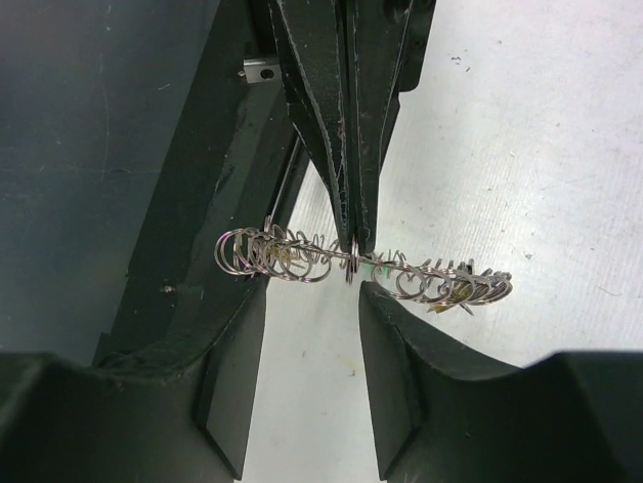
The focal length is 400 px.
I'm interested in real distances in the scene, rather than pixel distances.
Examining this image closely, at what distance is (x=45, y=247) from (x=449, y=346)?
0.51 metres

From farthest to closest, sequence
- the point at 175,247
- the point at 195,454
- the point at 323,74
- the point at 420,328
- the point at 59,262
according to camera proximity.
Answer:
the point at 59,262 → the point at 175,247 → the point at 323,74 → the point at 420,328 → the point at 195,454

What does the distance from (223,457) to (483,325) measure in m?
0.32

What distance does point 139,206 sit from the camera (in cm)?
44.1

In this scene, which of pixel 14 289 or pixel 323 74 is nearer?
pixel 323 74

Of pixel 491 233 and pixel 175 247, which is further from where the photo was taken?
pixel 175 247

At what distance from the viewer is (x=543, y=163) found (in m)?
0.36

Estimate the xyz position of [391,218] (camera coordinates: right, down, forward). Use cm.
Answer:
(6.7, -2.1, 38.5)

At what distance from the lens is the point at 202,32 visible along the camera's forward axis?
0.45 metres

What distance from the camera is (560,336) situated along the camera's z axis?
0.34 meters

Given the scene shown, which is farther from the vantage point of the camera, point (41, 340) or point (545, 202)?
point (41, 340)

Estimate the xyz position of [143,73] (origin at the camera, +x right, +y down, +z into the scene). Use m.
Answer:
(-0.205, -0.194, 0.460)

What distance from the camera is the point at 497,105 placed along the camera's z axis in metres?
0.38

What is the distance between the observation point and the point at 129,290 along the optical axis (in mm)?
432

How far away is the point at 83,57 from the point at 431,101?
1.359ft

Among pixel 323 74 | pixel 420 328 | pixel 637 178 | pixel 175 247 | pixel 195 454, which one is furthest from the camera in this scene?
pixel 175 247

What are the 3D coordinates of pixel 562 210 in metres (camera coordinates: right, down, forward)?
(0.214, -0.027, 0.356)

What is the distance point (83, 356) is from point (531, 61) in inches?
21.57

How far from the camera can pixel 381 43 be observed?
123 millimetres

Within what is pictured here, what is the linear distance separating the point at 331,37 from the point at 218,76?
14.06 inches

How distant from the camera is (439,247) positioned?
1.225ft

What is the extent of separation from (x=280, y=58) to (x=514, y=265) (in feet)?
0.95

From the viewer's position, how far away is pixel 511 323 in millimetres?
354
